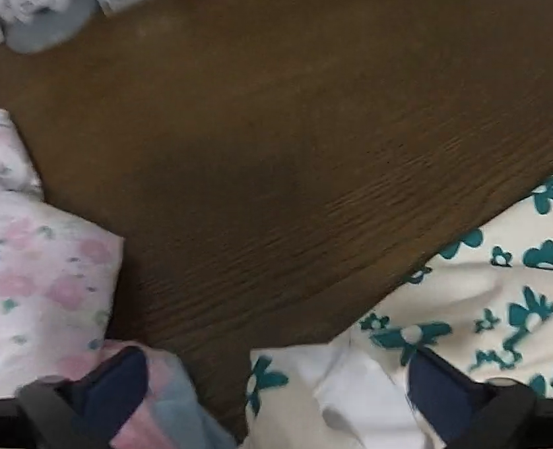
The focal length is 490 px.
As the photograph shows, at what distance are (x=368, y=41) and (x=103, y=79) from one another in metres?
0.174

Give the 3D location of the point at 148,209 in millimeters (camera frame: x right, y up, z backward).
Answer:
(-66, 8, -247)

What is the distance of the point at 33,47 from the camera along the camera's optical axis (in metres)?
0.330

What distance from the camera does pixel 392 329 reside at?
18.8 centimetres

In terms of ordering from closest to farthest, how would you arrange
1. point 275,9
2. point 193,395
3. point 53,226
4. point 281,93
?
point 193,395 → point 53,226 → point 281,93 → point 275,9

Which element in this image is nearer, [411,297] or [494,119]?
[411,297]

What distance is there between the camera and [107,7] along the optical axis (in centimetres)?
33.6

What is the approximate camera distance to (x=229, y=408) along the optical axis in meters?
0.194

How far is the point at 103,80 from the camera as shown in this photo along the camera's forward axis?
300 millimetres

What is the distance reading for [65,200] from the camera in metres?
0.256

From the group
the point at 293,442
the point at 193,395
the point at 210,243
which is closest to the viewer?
the point at 293,442

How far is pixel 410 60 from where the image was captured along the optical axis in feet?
0.927

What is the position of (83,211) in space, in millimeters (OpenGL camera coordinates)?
(-104, 7, -250)

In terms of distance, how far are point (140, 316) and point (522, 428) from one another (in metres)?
0.177

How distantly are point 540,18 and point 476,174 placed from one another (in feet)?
0.543

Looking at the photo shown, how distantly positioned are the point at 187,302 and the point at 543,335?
6.18 inches

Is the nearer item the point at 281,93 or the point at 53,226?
the point at 53,226

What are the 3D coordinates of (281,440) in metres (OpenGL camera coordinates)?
(0.002, -0.074, -0.157)

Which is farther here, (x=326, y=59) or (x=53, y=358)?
(x=326, y=59)

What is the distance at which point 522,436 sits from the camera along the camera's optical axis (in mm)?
77

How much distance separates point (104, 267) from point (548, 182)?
215 mm

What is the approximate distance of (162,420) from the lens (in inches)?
6.42

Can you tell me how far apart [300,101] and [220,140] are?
0.166 feet
